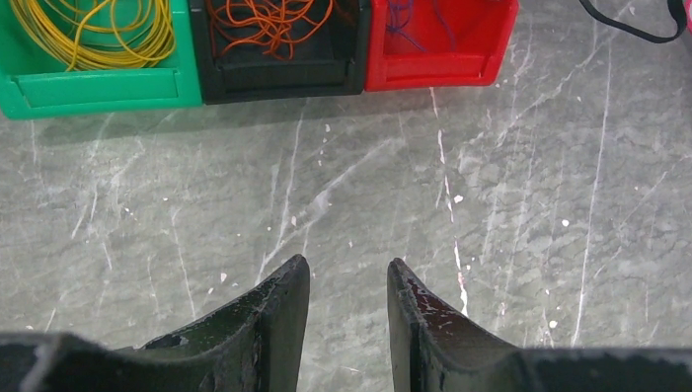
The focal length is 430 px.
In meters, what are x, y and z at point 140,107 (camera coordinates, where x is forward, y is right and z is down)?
(0.303, -0.142, -0.061)

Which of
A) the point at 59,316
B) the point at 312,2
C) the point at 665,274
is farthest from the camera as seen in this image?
the point at 665,274

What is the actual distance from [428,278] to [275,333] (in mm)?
274

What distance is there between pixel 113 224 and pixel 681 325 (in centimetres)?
51.8

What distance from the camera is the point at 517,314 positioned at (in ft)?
1.193

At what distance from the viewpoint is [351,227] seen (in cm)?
34.7

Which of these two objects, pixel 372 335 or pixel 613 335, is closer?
pixel 372 335

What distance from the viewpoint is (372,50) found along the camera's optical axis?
1.042ft

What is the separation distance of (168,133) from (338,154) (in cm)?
13.1

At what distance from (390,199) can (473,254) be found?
0.288 feet

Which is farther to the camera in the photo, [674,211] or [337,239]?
[674,211]

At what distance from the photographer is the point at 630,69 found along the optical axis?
44.6cm

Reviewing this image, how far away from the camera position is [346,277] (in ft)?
1.109

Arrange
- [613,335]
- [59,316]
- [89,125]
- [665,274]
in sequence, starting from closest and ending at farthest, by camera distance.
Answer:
[59,316], [89,125], [613,335], [665,274]

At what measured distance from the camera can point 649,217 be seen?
1.360 ft

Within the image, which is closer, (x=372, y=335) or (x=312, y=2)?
(x=372, y=335)

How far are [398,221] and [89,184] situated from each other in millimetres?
234

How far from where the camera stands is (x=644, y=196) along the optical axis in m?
0.418

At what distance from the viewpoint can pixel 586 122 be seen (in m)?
0.420

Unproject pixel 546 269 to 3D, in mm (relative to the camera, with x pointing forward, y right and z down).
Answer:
(378, 183, 67)

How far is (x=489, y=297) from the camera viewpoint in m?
0.361

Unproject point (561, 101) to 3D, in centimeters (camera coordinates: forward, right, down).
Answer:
(41.8, 21.5, -9.5)

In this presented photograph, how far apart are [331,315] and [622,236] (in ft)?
0.976
